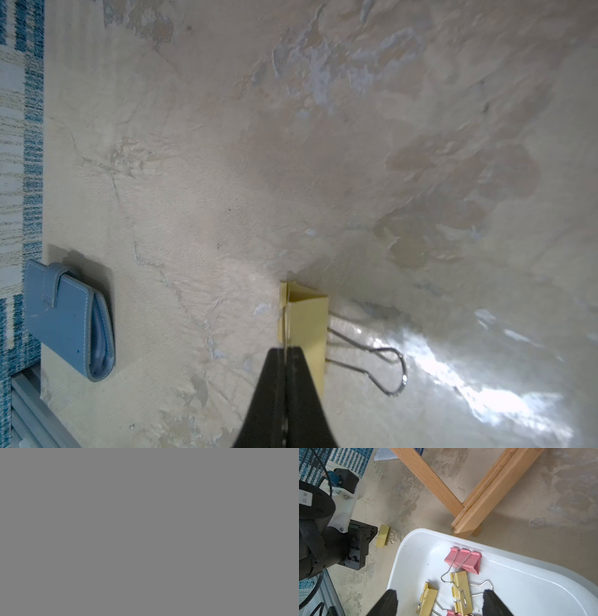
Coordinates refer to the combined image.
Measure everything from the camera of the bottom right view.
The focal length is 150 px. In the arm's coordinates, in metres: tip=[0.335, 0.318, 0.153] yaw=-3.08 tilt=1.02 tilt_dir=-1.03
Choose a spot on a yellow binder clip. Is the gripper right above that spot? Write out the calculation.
Yellow binder clip: pixel (381, 535)
Going straight down, the gripper lands at: (503, 591)
Gap right in the image ≈ -0.264 m
Gap up in the image ≈ 0.104 m
Image right, in the arm's axes = (cos(yaw), sin(yaw)) = (cos(-3.08), sin(-3.08)) = (-0.998, -0.062)
Image up, in the arm's axes = (-sin(yaw), cos(yaw)) = (0.062, -0.998)
Move = gap right · image right + gap up · image up = -0.264 · (-0.998, -0.062) + 0.104 · (0.062, -0.998) = (0.270, -0.087) m
New position = tip + move = (0.335, 0.318) + (0.270, -0.087) = (0.605, 0.231) m
Distance to move = √(0.270² + (-0.087)²) = 0.284 m
Lined up (within 0.02 m)? 0.284 ≥ 0.02, so no
